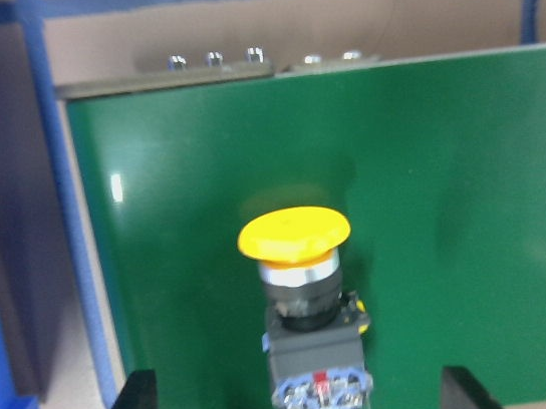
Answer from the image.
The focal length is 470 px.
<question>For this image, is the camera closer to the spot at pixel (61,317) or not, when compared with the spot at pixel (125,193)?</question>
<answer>nope</answer>
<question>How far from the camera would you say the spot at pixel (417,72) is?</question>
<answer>In camera coordinates, the spot at pixel (417,72) has a depth of 18 cm.</answer>
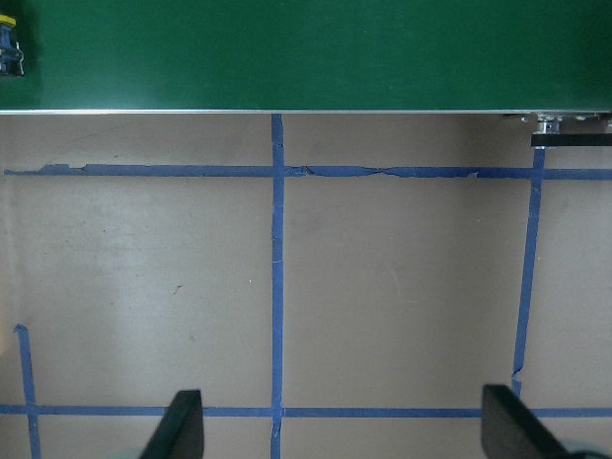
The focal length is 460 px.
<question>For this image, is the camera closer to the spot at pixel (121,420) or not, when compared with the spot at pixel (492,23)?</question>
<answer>nope</answer>
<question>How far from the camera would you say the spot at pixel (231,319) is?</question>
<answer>In camera coordinates, the spot at pixel (231,319) has a depth of 44 cm.</answer>
